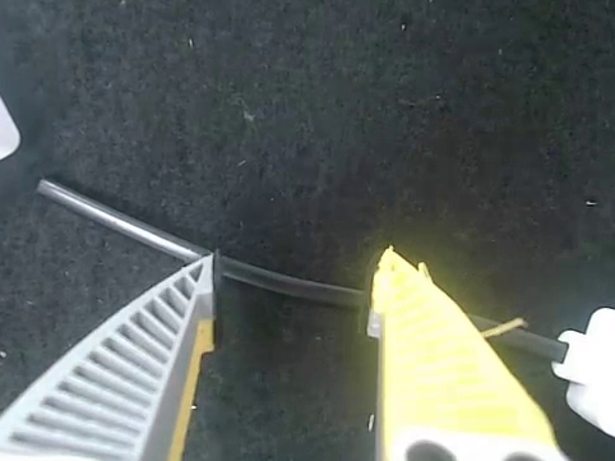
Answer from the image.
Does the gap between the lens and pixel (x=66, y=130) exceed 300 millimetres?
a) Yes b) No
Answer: b
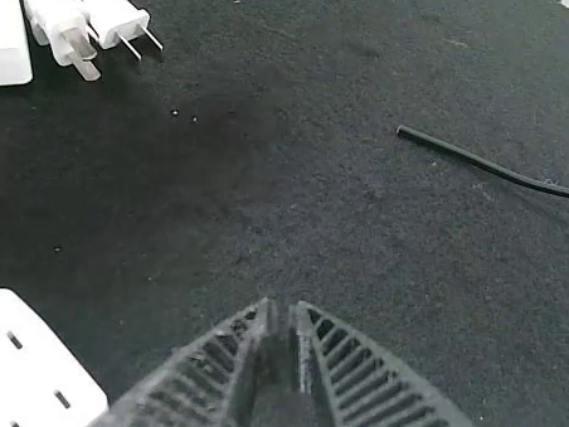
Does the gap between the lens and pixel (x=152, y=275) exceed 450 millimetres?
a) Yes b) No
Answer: b
